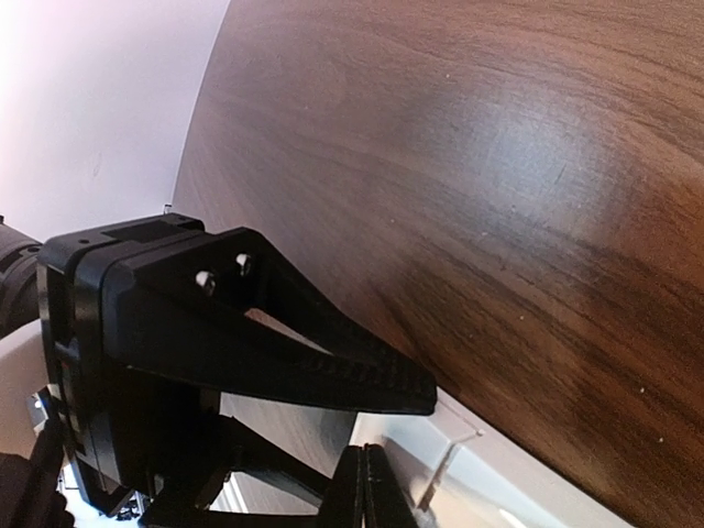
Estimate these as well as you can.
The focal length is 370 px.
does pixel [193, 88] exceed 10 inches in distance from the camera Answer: yes
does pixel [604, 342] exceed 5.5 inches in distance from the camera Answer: no
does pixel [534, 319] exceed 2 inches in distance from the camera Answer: yes
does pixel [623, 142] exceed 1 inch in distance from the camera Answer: yes
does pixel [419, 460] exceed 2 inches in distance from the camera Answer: yes
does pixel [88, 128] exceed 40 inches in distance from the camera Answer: no
